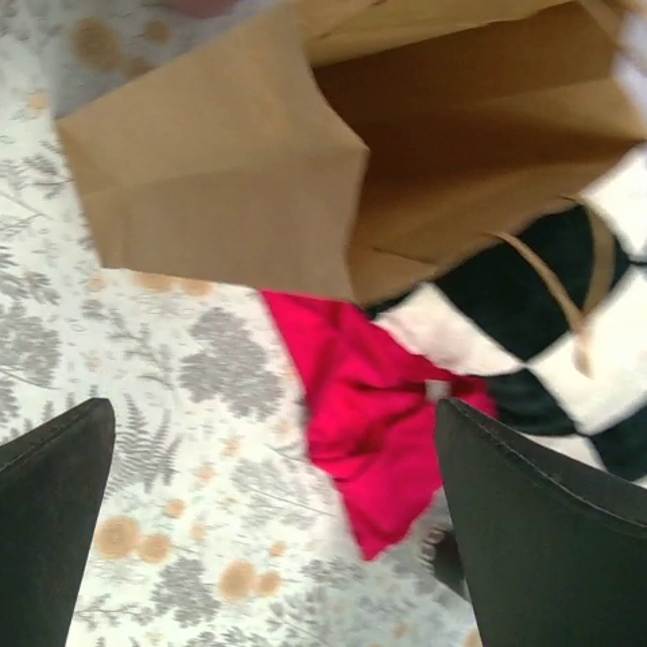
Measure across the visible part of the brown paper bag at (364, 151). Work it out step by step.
Actual span ≈ 37.7 cm
Edges: (66, 151), (627, 151)
Apparent span = 627 - 66 = 561 px
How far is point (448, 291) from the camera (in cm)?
55.9
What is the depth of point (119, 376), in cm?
49.5
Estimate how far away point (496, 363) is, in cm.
60.8
